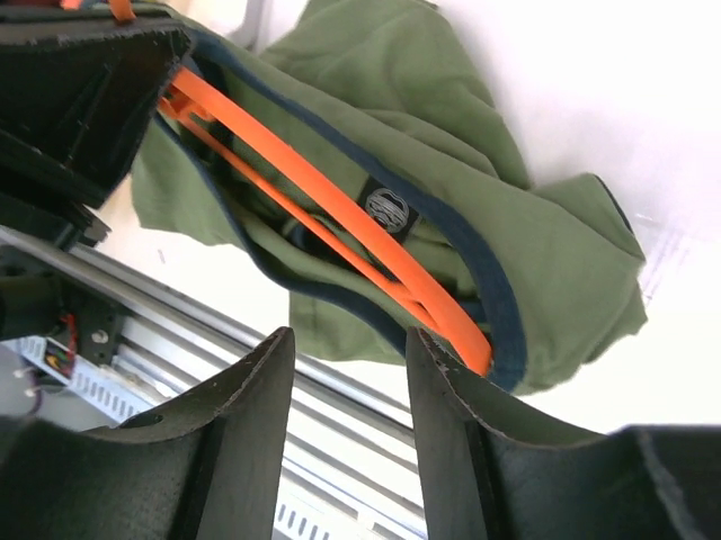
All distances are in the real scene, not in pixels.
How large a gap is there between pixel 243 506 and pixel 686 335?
277 mm

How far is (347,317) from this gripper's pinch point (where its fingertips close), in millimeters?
185

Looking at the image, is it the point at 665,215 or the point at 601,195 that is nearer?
the point at 601,195

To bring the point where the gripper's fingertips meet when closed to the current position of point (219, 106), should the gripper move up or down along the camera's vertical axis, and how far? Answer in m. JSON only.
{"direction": "up", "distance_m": 0.093}

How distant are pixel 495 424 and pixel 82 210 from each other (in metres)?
0.170

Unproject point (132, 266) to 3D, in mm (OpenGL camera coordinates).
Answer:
(-223, 8, -428)

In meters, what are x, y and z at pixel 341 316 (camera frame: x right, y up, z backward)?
(-0.014, -0.033, -0.336)

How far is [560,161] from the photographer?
10.85 inches

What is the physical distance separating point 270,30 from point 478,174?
0.227 meters

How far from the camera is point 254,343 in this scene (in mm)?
382

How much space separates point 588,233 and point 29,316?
1.582 feet

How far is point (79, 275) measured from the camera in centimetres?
45.0

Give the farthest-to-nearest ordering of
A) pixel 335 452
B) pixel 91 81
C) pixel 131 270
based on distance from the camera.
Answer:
pixel 131 270 > pixel 335 452 > pixel 91 81

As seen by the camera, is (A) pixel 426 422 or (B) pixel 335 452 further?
(B) pixel 335 452

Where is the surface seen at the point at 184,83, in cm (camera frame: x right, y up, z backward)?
(-7.9, 8.6, -19.7)

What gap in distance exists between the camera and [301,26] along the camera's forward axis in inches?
11.70

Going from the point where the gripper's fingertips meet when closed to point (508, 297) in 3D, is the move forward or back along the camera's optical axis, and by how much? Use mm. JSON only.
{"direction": "forward", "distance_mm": 55}

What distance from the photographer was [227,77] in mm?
254

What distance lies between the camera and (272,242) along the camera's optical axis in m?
0.291

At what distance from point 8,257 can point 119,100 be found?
1.391ft

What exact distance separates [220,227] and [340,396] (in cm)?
15.9

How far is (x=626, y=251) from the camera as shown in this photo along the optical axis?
0.227 metres

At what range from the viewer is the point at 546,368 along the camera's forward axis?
22.3 cm

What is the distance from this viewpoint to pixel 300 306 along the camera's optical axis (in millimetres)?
349

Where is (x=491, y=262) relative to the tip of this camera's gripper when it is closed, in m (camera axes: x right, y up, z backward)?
(0.067, 0.026, -0.064)

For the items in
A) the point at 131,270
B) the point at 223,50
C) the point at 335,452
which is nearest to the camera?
the point at 223,50
